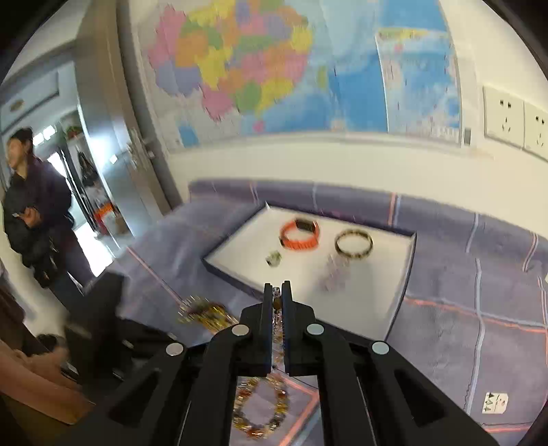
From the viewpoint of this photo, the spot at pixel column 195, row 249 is 15.9in away.
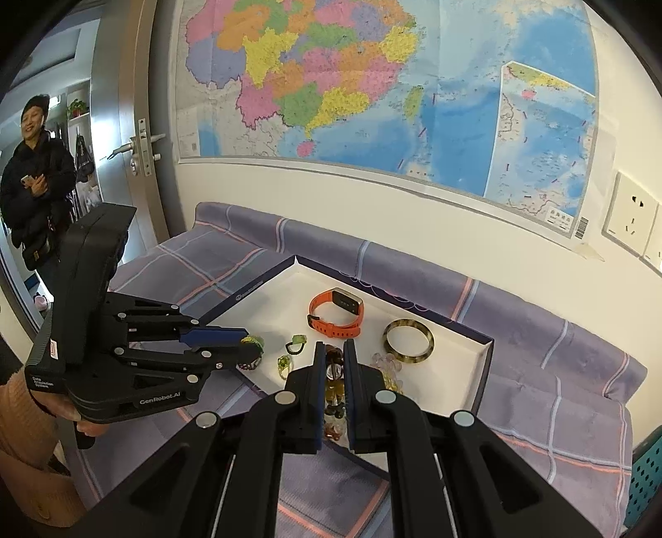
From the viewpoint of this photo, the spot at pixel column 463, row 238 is 12.0in away.
